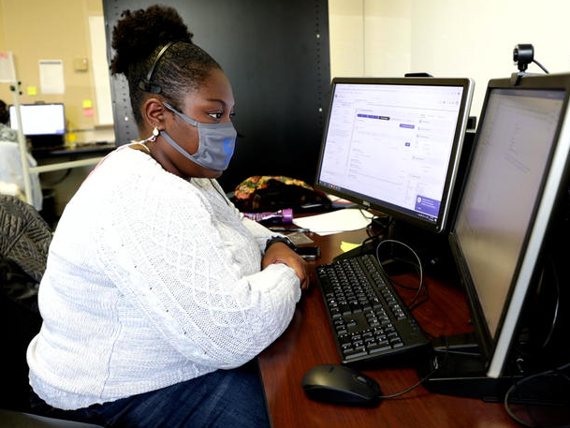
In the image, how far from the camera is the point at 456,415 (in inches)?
27.3

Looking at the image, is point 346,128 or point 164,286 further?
point 346,128

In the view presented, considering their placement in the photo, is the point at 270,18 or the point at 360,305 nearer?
the point at 360,305

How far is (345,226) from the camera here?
1682 mm

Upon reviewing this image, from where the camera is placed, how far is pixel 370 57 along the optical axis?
9.93 feet

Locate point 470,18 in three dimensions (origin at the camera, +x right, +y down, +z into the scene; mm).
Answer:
(667, -705, 1863)

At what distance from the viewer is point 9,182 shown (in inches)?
165

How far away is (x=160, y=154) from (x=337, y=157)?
59 cm

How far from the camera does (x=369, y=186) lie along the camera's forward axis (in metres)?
1.40

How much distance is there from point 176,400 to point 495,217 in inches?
26.2

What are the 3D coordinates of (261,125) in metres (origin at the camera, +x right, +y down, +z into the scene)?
(-0.12, -0.45, 2.63)

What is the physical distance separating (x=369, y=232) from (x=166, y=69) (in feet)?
2.62

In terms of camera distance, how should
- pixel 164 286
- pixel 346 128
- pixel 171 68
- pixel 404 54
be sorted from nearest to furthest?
pixel 164 286 < pixel 171 68 < pixel 346 128 < pixel 404 54

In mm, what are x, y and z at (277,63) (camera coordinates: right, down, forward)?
(-39, -768, 2602)

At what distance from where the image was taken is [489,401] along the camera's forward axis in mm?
719

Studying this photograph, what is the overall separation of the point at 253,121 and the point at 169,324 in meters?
1.87

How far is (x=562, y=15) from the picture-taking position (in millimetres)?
1431

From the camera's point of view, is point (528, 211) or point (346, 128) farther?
point (346, 128)

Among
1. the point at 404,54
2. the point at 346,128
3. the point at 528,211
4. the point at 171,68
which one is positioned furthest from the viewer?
the point at 404,54

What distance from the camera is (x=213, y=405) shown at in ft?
3.19

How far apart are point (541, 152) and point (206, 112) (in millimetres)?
739

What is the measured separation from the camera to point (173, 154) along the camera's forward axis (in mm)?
1132

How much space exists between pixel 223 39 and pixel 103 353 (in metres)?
1.92
